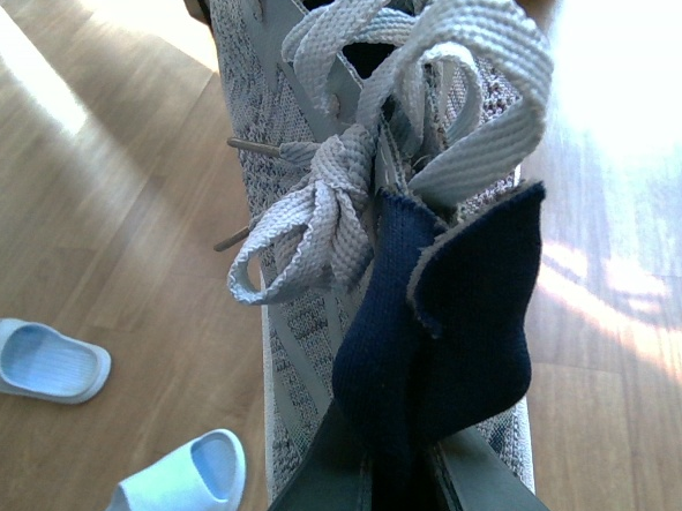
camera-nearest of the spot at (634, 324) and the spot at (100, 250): spot at (634, 324)
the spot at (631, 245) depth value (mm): 600
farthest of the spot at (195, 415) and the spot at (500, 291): spot at (195, 415)
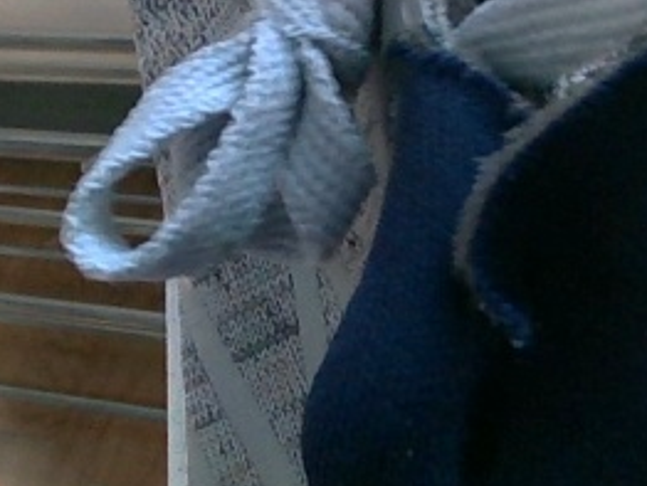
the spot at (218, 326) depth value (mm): 112
